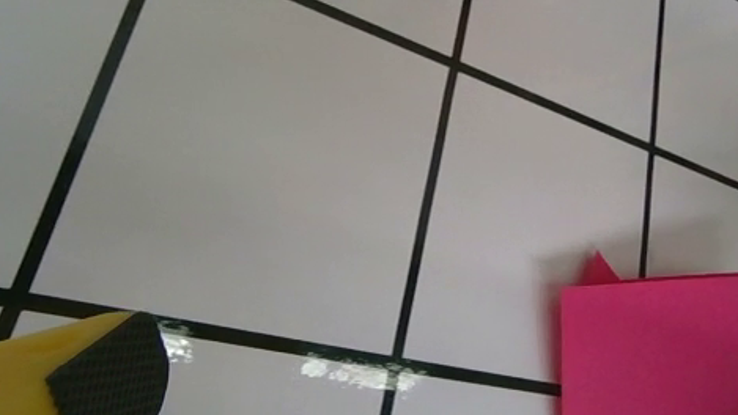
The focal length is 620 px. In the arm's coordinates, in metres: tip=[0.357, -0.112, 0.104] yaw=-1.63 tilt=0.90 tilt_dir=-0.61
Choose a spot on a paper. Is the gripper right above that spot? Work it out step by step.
Paper: at (678, 381)
Spot straight below the gripper: (274, 318)
Offset right in the image ≈ 0.142 m
Offset up in the image ≈ -0.025 m
Image right, in the arm's axes = (cos(yaw), sin(yaw)) = (cos(-1.63), sin(-1.63)) = (-0.059, -0.998)
Image up, in the arm's axes = (-sin(yaw), cos(yaw)) = (0.998, -0.059)
Move = offset right · image right + offset up · image up = 0.142 · (-0.059, -0.998) + (-0.025) · (0.998, -0.059) = (-0.033, -0.140) m
New position = tip + move = (0.357, -0.112) + (-0.033, -0.140) = (0.324, -0.252) m
Length of the move = √((-0.033)² + (-0.140)²) = 0.144 m
Lined up (within 0.02 m)? 0.144 ≥ 0.02, so no
